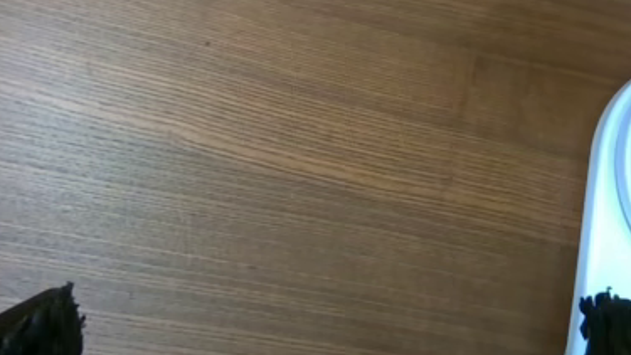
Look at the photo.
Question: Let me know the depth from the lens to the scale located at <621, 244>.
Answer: About 302 mm from the camera.

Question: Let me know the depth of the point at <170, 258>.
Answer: About 306 mm from the camera.

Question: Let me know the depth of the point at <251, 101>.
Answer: About 317 mm from the camera.

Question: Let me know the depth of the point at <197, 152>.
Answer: About 312 mm from the camera.

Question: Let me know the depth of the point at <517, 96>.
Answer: About 330 mm from the camera.

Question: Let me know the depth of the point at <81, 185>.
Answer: About 306 mm from the camera.

